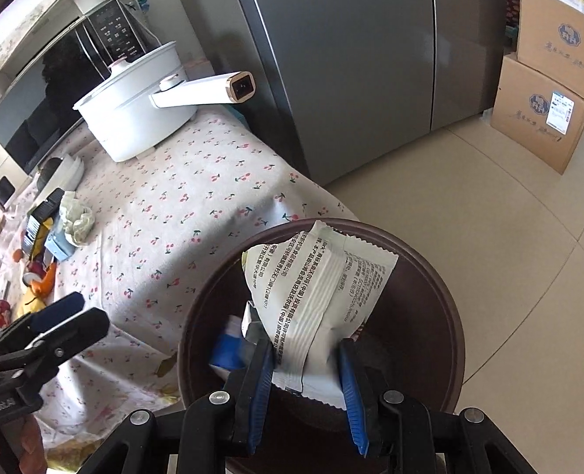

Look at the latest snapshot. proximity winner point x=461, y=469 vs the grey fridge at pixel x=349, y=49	point x=461, y=469
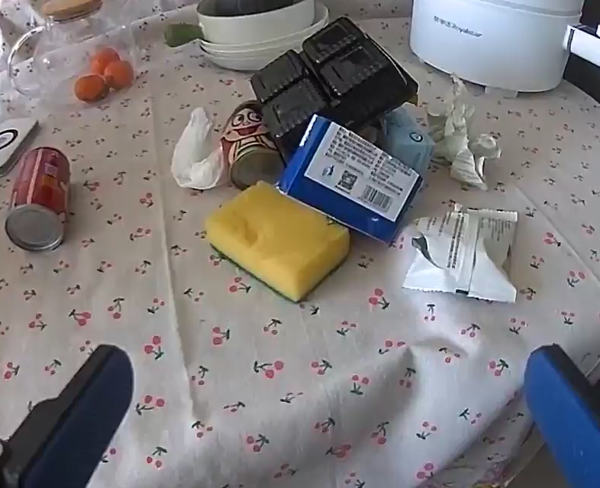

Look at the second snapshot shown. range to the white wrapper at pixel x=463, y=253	29.7 centimetres
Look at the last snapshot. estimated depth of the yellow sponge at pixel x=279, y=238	32.0 centimetres
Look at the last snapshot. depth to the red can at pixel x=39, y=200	32.6 centimetres
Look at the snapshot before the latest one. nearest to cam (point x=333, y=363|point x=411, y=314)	point x=333, y=363
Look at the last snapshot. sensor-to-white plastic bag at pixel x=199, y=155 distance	39.4 centimetres
